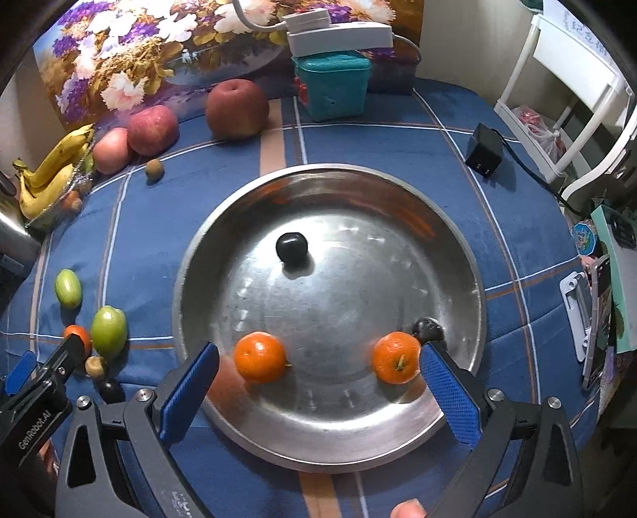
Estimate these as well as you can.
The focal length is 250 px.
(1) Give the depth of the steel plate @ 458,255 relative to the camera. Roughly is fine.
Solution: 17 cm or so.
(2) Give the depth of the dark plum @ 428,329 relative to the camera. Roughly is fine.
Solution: 16 cm or so.
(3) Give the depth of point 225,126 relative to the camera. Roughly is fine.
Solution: 22 cm or so.
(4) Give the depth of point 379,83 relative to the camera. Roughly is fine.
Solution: 27 cm or so.
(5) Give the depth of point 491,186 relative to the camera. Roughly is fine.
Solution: 23 cm or so.
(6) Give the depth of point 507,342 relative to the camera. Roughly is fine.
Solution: 17 cm or so.
